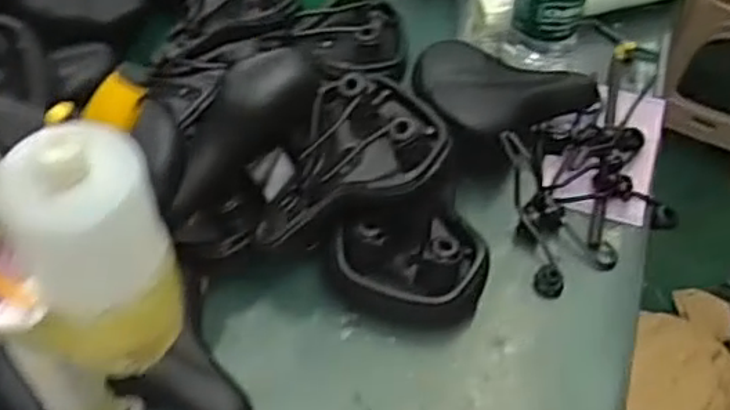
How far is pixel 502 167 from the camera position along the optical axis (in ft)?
3.570

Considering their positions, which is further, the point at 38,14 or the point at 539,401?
the point at 38,14

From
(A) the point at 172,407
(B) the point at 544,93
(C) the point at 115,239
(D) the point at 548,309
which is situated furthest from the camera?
(B) the point at 544,93

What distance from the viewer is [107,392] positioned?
0.796 m

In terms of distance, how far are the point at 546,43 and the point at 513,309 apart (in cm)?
45.9

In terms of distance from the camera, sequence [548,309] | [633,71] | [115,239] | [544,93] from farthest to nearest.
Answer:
[633,71], [544,93], [548,309], [115,239]

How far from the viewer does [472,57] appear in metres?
1.134

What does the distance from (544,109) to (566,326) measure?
0.992ft

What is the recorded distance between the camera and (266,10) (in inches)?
48.50

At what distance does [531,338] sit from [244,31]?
601 mm

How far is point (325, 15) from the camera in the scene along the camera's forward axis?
123.4 centimetres

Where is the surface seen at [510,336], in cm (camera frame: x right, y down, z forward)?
(17.0, 15.3, 98.0)

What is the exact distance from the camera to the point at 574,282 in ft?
3.375

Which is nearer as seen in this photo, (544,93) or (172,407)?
(172,407)

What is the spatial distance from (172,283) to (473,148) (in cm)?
57.0

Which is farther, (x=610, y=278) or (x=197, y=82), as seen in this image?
(x=197, y=82)

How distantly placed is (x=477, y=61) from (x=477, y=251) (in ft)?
0.980

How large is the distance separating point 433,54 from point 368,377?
0.451 m

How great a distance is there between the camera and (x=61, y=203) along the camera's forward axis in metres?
0.530

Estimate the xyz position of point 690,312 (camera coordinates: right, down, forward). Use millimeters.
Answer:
(701, 232, 1816)

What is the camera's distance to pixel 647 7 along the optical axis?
1378 millimetres

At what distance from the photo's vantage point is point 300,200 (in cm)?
96.3

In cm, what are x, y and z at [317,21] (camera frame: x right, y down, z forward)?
(-7.1, -27.2, 123.8)
